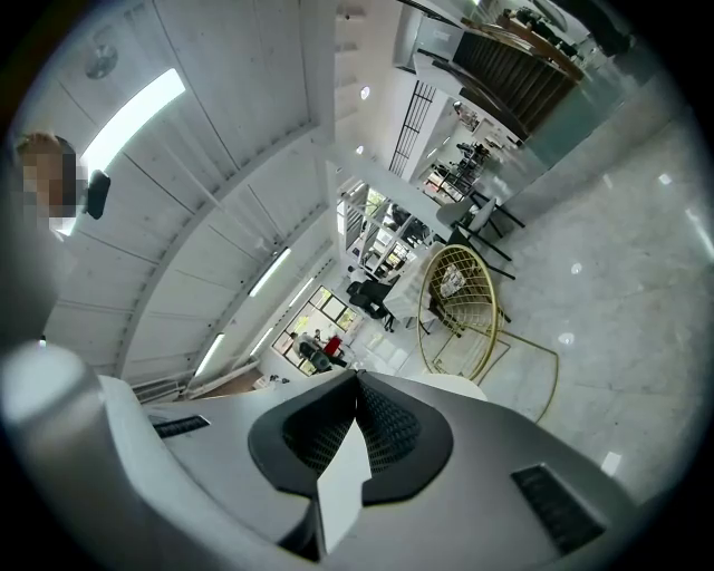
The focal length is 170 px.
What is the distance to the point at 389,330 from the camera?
9.096 feet

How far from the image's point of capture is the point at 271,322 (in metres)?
4.555

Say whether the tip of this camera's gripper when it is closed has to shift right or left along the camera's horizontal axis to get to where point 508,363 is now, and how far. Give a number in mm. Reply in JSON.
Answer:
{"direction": "right", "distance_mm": 756}

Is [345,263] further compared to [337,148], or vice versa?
[345,263]

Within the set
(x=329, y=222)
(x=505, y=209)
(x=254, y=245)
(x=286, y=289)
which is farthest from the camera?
(x=286, y=289)

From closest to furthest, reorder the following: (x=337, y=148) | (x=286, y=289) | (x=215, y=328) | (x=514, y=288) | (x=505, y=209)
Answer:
(x=514, y=288), (x=505, y=209), (x=337, y=148), (x=215, y=328), (x=286, y=289)

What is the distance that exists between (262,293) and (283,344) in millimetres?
1998

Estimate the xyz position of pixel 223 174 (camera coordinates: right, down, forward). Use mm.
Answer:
(-1353, -1100, 1253)

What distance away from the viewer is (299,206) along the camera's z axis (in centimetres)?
277.6

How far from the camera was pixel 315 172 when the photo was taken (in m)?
2.447

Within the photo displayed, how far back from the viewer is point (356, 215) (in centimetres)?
265.4

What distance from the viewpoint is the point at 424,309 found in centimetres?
111.6

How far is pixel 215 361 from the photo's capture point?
3.343 metres

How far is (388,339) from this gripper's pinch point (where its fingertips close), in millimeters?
2734

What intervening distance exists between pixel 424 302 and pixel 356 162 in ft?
6.207

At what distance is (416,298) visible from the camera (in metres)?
1.134

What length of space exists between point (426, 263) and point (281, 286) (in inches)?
157.99

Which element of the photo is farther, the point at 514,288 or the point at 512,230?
the point at 512,230

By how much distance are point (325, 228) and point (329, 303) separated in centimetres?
215.9

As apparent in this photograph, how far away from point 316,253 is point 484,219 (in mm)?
4273

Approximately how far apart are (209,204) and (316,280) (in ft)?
12.089

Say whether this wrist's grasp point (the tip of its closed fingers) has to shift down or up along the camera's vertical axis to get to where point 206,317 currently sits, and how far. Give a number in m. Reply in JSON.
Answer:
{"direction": "down", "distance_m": 0.532}

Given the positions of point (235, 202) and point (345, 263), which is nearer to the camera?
point (235, 202)

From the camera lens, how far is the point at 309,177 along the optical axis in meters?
2.447

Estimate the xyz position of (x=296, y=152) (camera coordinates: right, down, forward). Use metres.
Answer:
(-0.822, -1.749, 1.836)

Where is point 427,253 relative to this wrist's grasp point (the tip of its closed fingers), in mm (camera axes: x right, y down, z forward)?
(538, -282, 1115)

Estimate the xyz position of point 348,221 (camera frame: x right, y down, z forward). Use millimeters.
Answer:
(-148, -970, 2528)
